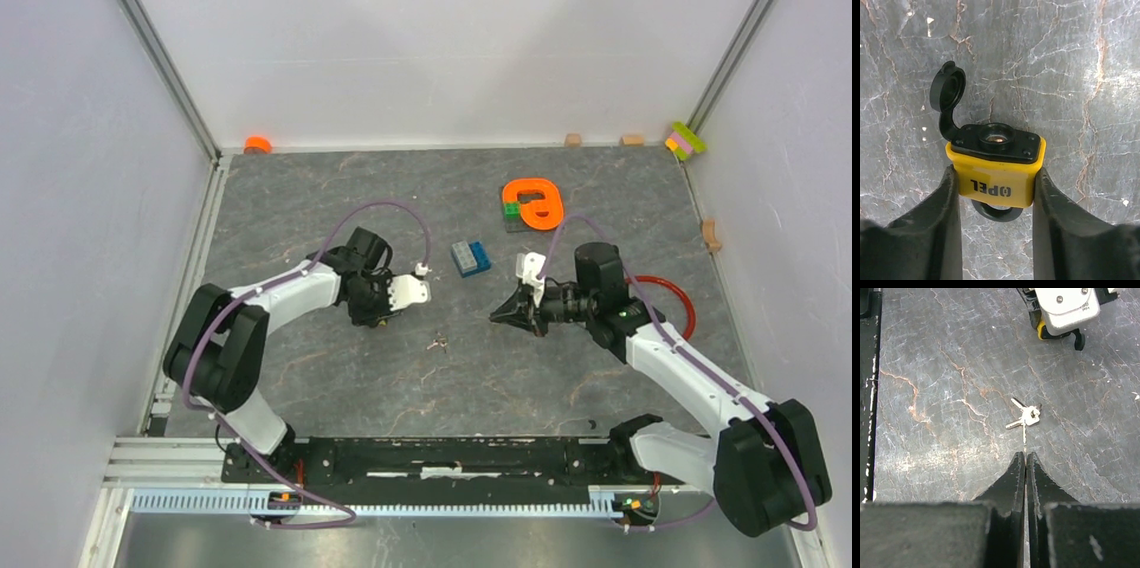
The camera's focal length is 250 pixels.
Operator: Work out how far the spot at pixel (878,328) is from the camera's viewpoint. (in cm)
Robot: 38.3 cm
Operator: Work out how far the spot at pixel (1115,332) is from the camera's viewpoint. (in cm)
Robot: 34.6 cm
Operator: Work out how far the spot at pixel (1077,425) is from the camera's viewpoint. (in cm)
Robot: 30.2 cm
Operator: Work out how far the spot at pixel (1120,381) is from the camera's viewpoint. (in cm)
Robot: 31.8 cm
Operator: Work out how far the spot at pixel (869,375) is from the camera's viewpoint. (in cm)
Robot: 35.4 cm
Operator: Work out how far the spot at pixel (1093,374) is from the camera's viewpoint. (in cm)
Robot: 32.5 cm
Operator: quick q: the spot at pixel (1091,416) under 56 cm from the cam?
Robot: yes
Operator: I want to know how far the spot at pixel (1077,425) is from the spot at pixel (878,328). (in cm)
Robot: 31.4 cm
